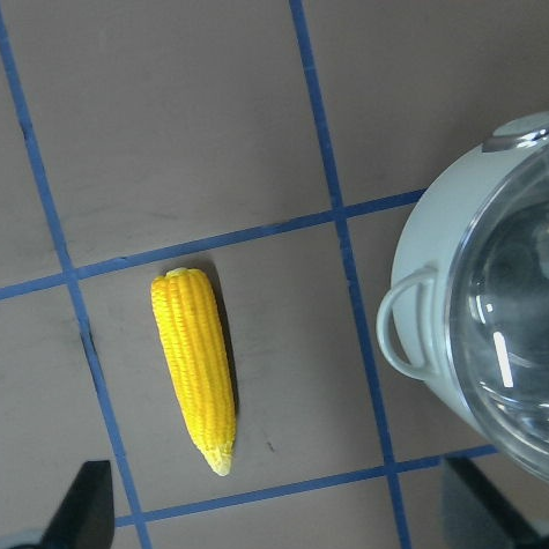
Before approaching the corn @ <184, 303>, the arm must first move 0.049 meters left and 0.010 meters up.
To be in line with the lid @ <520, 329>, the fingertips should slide 0.217 meters right.
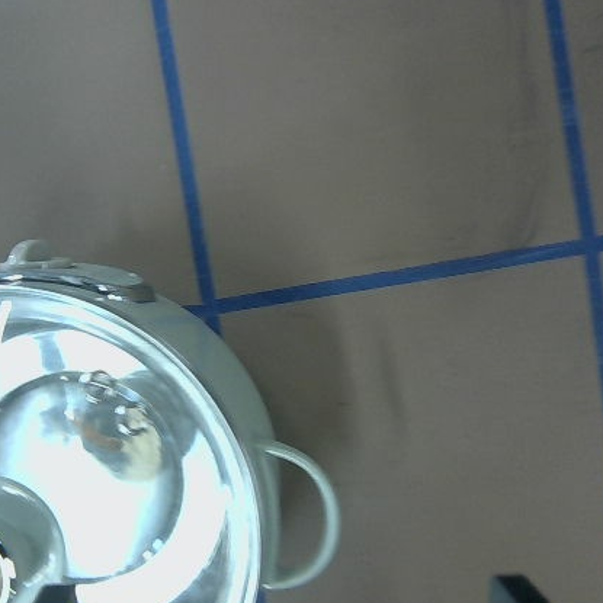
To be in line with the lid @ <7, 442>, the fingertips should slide 0.150 meters left.
